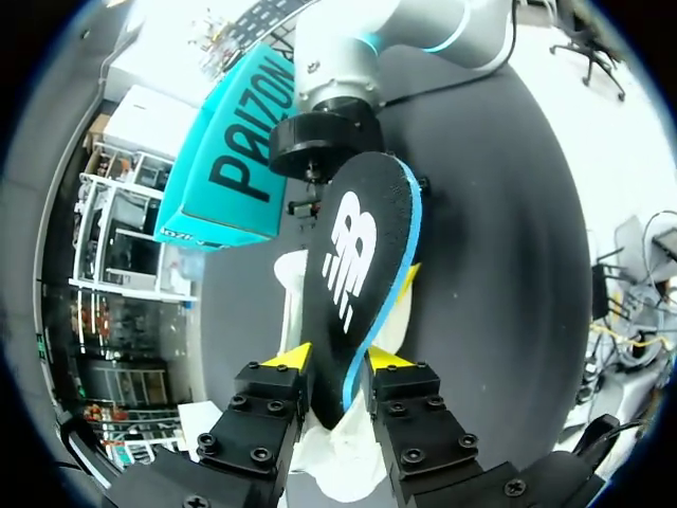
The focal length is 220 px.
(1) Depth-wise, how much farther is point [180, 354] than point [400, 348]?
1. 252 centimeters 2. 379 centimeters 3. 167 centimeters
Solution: 1
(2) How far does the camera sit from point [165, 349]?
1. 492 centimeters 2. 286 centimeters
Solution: 2
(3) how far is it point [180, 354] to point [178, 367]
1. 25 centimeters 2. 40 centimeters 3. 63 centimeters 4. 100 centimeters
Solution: 2
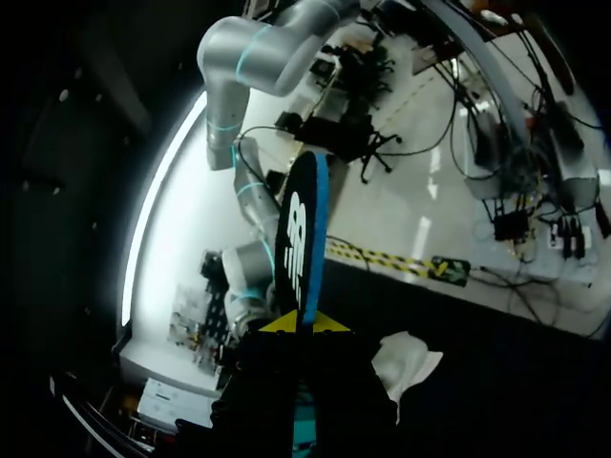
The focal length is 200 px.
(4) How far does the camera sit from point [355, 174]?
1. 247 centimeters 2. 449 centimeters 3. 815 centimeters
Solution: 1
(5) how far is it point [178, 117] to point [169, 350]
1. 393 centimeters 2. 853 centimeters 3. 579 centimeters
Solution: 1
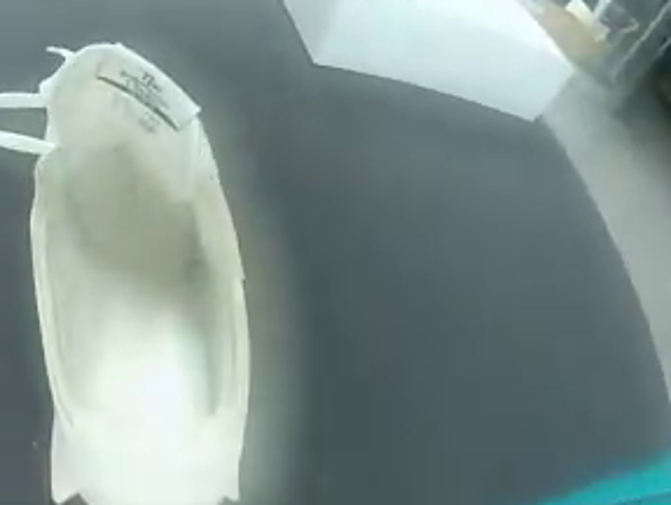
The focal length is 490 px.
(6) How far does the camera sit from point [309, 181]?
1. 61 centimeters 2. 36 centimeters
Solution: 2
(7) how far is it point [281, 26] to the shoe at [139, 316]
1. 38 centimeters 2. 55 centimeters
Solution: 1
